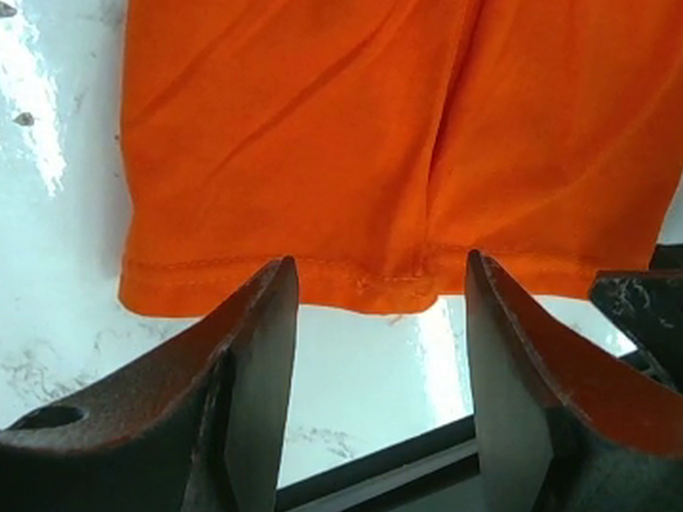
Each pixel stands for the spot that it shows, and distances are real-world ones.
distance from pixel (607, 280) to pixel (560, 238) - 2.8 cm
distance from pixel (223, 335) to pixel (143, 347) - 18.4 cm
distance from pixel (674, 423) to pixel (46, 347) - 23.7 cm
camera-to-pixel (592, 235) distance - 30.1 cm
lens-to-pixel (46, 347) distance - 26.6 cm
